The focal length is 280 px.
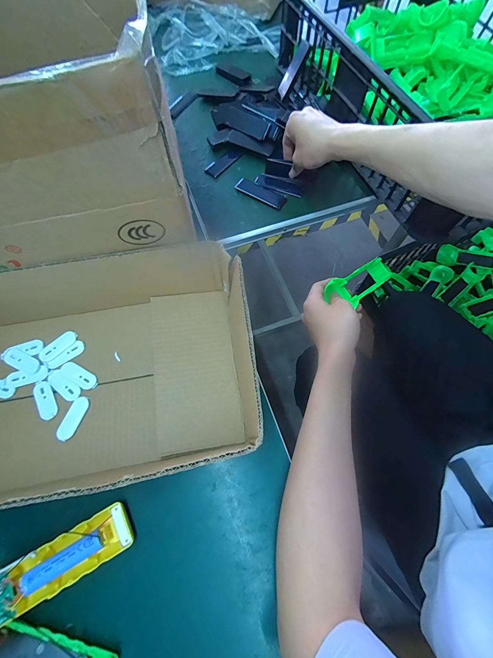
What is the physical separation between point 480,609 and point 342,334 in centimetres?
25.6

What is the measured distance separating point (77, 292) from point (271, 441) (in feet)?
0.968

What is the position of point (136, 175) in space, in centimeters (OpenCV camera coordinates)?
(-9.0, -12.5, 22.6)

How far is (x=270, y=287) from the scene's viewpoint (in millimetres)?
1190

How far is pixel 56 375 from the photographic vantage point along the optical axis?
34.6 cm

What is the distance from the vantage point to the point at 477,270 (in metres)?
0.784

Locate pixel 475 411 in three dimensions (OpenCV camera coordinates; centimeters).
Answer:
(37.4, 13.4, 45.2)

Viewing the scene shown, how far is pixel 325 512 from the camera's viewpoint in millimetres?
245

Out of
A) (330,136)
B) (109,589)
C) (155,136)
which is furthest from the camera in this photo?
(330,136)

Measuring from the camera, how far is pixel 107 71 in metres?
0.168

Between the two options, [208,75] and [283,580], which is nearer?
[283,580]

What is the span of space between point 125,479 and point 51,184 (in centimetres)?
24.4

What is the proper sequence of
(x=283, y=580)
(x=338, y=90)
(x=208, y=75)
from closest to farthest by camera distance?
(x=283, y=580) < (x=338, y=90) < (x=208, y=75)

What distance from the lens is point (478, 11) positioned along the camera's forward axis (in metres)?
0.568

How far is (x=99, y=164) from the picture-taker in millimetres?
212

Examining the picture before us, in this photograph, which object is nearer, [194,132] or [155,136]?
[155,136]

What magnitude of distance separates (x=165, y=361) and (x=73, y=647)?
268 mm

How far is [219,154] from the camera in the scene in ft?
1.789

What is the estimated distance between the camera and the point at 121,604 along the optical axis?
0.265 m

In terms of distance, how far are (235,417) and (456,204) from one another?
1.125 ft

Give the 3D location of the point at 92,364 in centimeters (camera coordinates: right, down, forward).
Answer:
(-19.7, 4.6, 35.2)

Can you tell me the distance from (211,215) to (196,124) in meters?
0.257

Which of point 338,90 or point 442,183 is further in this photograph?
point 338,90
